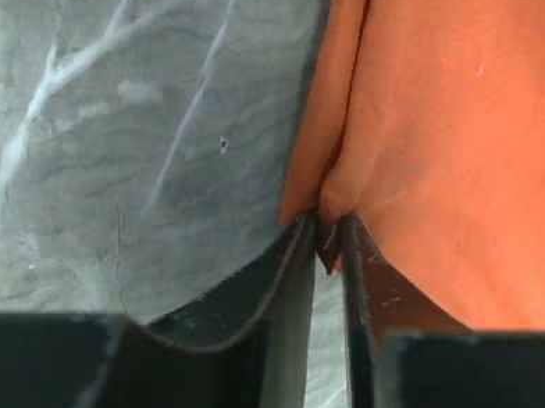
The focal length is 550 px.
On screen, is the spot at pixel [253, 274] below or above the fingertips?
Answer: below
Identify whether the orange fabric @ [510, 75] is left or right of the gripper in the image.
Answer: right
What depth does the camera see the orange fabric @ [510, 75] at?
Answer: 15.9 centimeters
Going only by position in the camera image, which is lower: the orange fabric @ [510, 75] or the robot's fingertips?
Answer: the robot's fingertips
